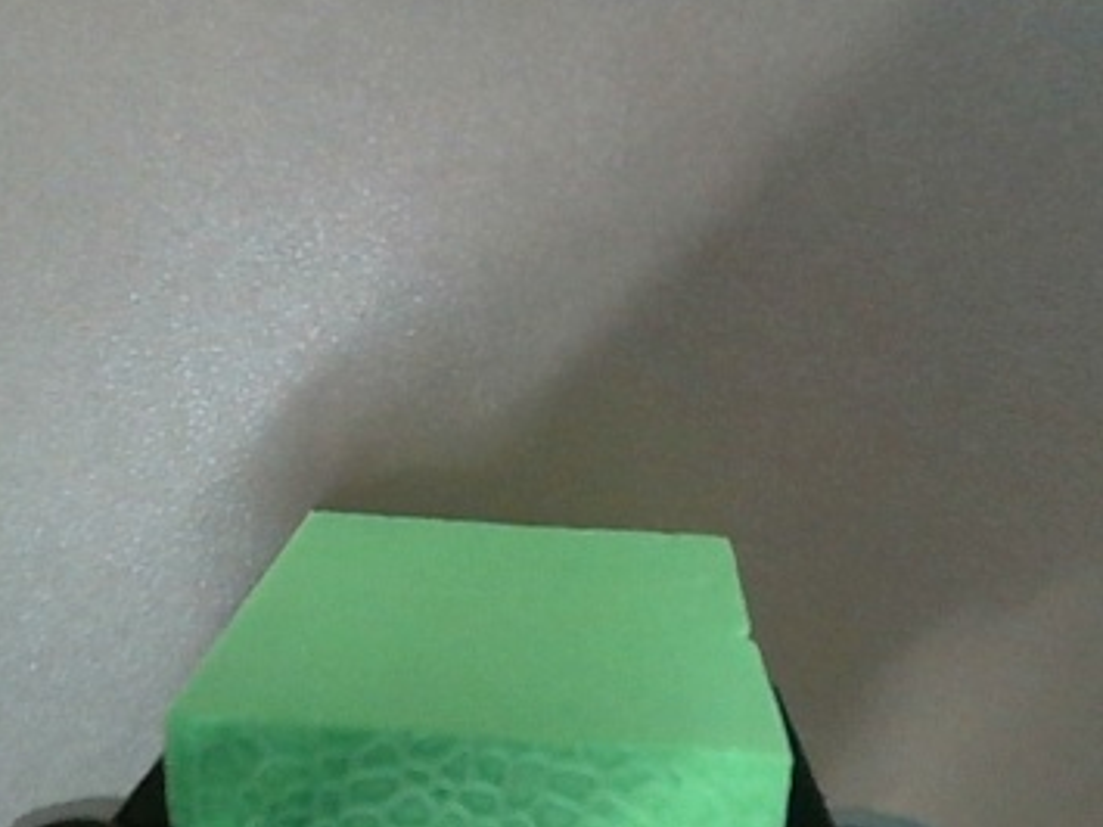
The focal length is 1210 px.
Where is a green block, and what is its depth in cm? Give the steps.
Location: (483, 757)
Opposite edges: (169, 781), (787, 781)
Apparent size = 787 − 169 = 618 px
Real size ≈ 5.8 cm
Depth = focal length × real size ÷ apparent size = 1210 × 5.8 ÷ 618 = 11.4 cm
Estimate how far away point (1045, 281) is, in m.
0.166
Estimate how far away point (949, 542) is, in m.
0.172
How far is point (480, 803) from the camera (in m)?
0.112
